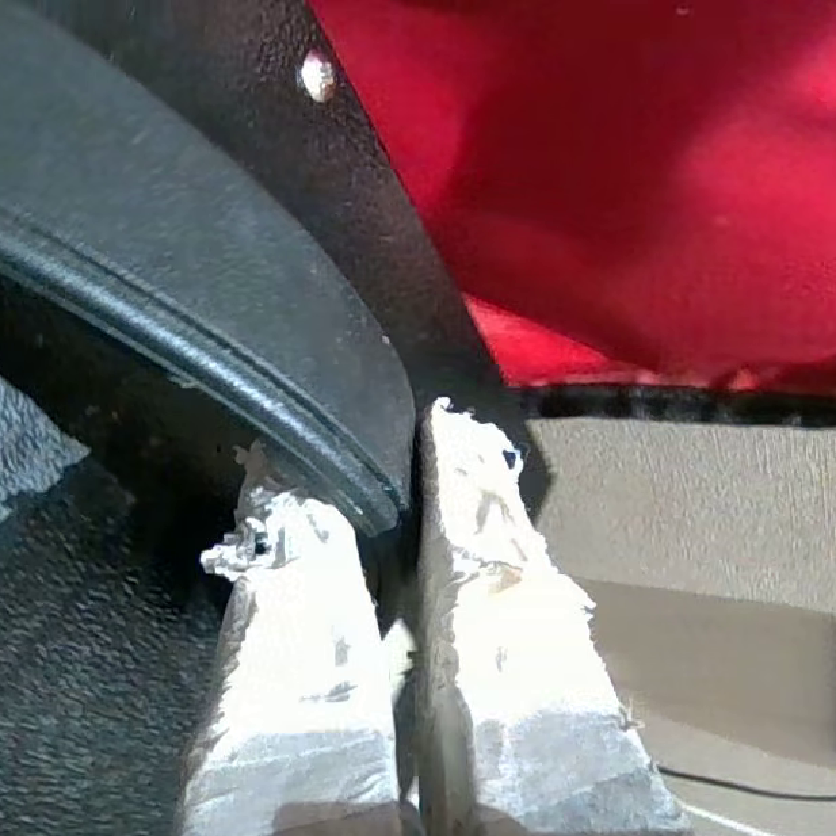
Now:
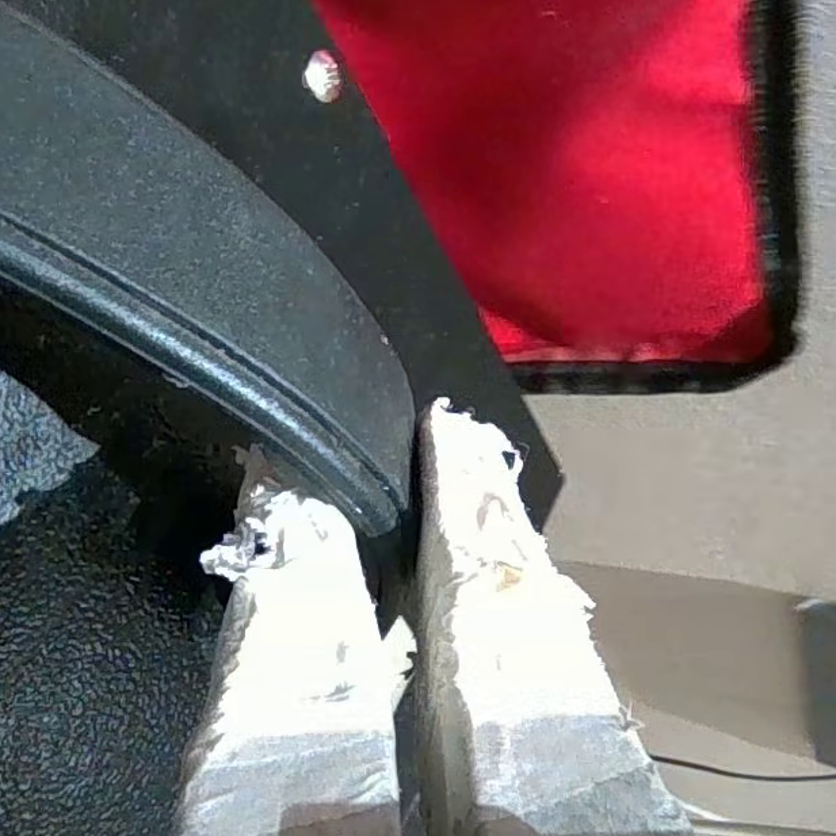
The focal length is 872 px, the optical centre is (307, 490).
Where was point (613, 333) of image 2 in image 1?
[709, 360]
